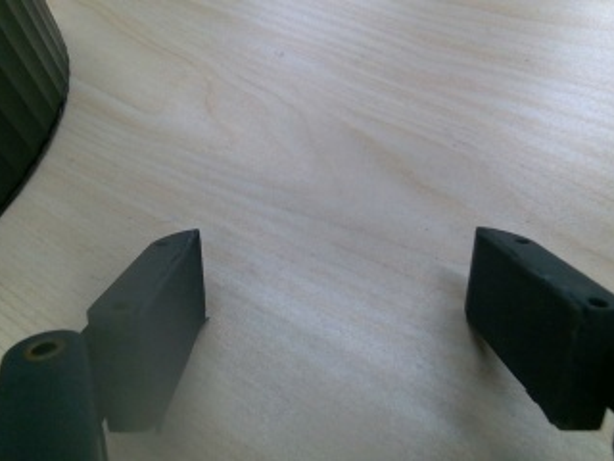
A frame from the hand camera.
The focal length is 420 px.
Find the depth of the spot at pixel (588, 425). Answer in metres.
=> around 0.068m
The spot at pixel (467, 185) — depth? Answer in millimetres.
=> around 128mm
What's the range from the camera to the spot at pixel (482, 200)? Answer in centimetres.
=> around 12.5cm
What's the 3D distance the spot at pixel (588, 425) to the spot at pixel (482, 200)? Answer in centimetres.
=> around 7.1cm
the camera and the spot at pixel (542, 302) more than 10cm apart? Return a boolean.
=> false
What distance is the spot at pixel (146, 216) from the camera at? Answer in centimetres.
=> around 12.4cm
